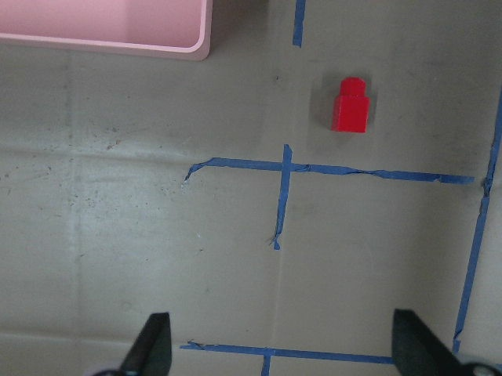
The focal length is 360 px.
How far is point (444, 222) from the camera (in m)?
0.437
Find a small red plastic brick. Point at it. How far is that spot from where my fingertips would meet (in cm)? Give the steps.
Where the fingertips would meet: at (279, 319), depth ~ 16.0 cm
Small red plastic brick: at (351, 110), depth ~ 38.3 cm
Ahead = object depth - fingertip depth = 38.3 - 16.0 = 22.3 cm
Right of the fingertips ~ 9.1 cm
Down from the fingertips ~ -14.0 cm
Total distance = sqrt(ahead**2 + right**2 + down**2) = sqrt(22.3**2 + 9.1**2 + (-14.0)**2) = 27.9 cm
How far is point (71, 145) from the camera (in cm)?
42.4
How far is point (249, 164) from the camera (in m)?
0.426
